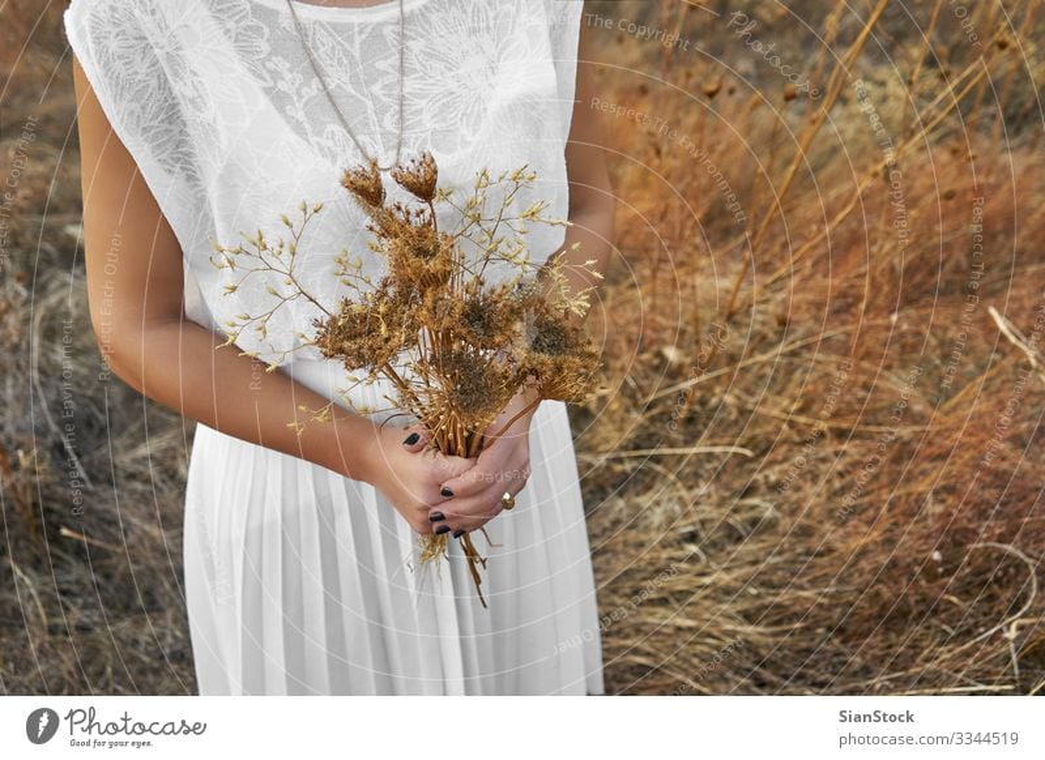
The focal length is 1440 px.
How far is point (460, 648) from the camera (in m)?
1.383
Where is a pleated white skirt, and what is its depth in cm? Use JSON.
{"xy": [369, 585], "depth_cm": 136.7}
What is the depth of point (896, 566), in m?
1.839
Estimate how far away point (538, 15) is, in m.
1.268
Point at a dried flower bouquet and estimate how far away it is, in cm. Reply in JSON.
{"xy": [439, 310], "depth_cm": 104.0}
